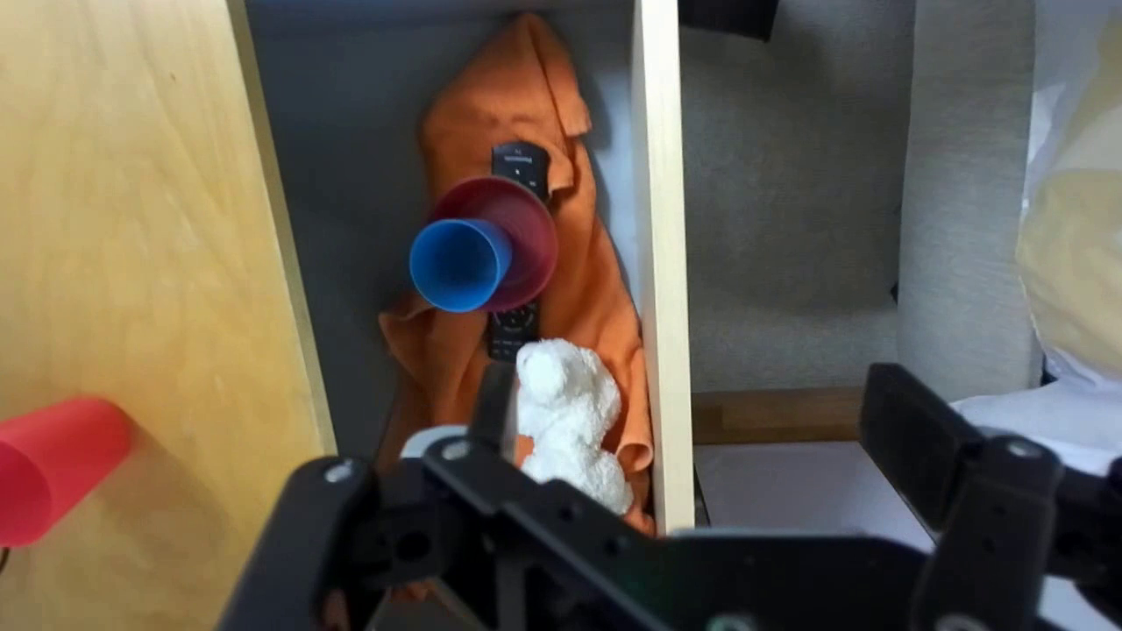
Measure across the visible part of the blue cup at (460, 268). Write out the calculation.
Physical span ~ 7.9 cm
Opposite edges: (460, 219), (460, 312)
Span in pixels = 312 - 219 = 93 px
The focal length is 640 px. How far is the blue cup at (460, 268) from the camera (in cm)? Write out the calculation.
Distance = focal length * physical span / span in pixels = 640 * 7.9 / 93 = 54.4 cm
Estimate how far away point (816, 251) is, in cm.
119.6
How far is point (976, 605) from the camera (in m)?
0.071
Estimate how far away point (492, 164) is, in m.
0.598
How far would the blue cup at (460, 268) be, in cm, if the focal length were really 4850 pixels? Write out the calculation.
Distance = focal length * physical span / span in pixels = 4850 * 7.9 / 93 = 412.0 cm
